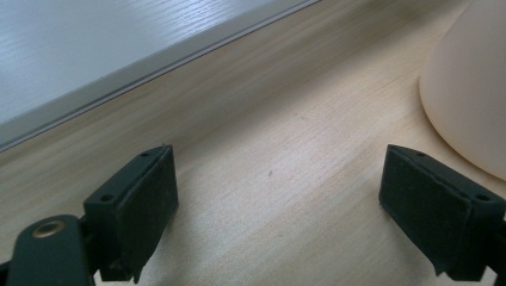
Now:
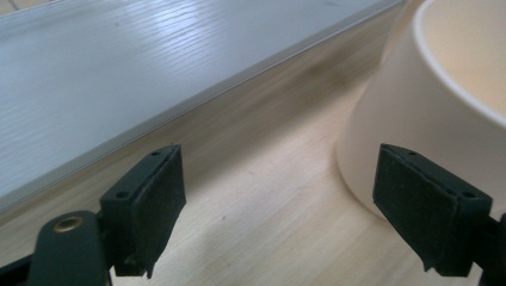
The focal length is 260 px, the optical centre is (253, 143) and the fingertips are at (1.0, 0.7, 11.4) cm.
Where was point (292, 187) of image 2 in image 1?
[361, 137]
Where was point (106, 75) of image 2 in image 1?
out of view
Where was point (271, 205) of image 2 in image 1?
[334, 159]
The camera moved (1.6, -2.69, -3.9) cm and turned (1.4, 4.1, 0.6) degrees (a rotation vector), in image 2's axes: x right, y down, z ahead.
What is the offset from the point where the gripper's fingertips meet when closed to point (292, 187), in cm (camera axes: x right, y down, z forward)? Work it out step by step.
In image 1: (361, 137)
Lens distortion: small
With the camera's turn undone = (361, 137) rotated by (-1.4, -4.1, -0.6) degrees = (340, 142)
Disparity in x = 340 - 292 = 48 px
Pixels from centre = 340 - 253 = 87 px
Depth = (focal length * move right - pixels from centre * move ahead) / disparity = (260 * 1.6 - 87 * (-3.9)) / 48 = (416 - (-339.3)) / 48 = 755.3 / 48 = 15.7 cm
Right of the camera = (x - centre x) * depth / focal length = (292 - 253) * 15.7 / 260 = 2.4 cm
Down from the camera = (y - centre y) * depth / focal length = (187 - 143) * 15.7 / 260 = 2.7 cm
From the fingertips = (right, down, depth) - fingertips = (2.4, 2.7, 15.7) - (1.0, 0.7, 11.4) = (1.4, 2.0, 4.3) cm
Would closing now pinch that exact spot? no
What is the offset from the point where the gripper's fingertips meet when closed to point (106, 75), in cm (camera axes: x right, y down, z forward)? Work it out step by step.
In image 1: out of view, so can't triangulate
Depth: about 17.2 cm
Right of the camera = (x - centre x) * depth / focal length = (106 - 253) * 17.2 / 260 = -9.7 cm
Down from the camera = (y - centre y) * depth / focal length = (75 - 143) * 17.2 / 260 = -4.5 cm
From the fingertips = (right, down, depth) - fingertips = (-9.7, -4.5, 17.2) - (1.0, 0.7, 11.4) = (-10.7, -5.2, 5.8) cm
Would closing now pinch that exact spot? no
